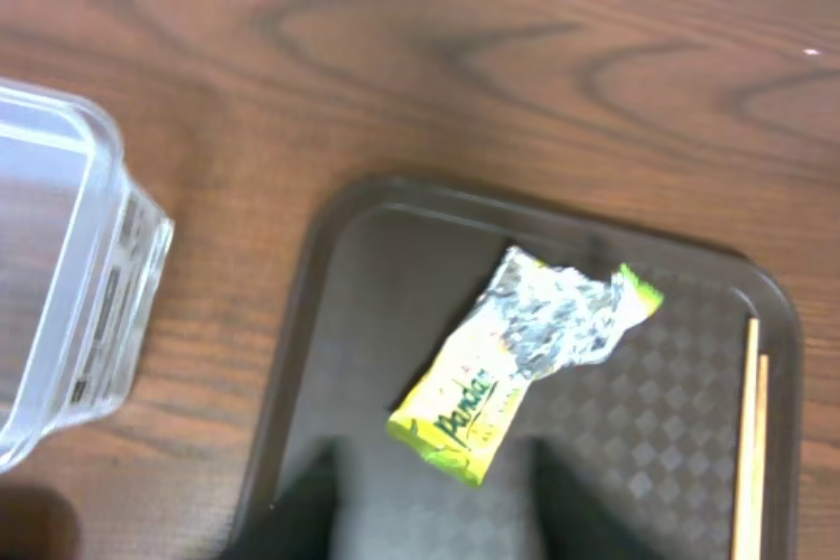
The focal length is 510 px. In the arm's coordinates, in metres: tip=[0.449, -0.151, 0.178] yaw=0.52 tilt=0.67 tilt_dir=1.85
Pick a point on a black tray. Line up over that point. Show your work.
Black tray: at (409, 238)
Where the gripper would land: (368, 406)
Error right in the picture ≈ 0.020 m
Error up in the picture ≈ 0.096 m
Picture right, in the arm's axes = (cos(yaw), sin(yaw)) = (cos(0.52), sin(0.52)) = (0.868, 0.497)
Picture up, in the arm's axes = (-sin(yaw), cos(yaw)) = (-0.497, 0.868)
Move = error right · picture right + error up · picture up = 0.020 · (0.868, 0.497) + 0.096 · (-0.497, 0.868) = (-0.030, 0.093) m
Goal = tip + move = (0.449, -0.151) + (-0.030, 0.093) = (0.419, -0.058) m
Length of the move = √((-0.030)² + 0.093²) = 0.098 m
Already lined up (within 0.02 m)? 0.098 ≥ 0.02, so no
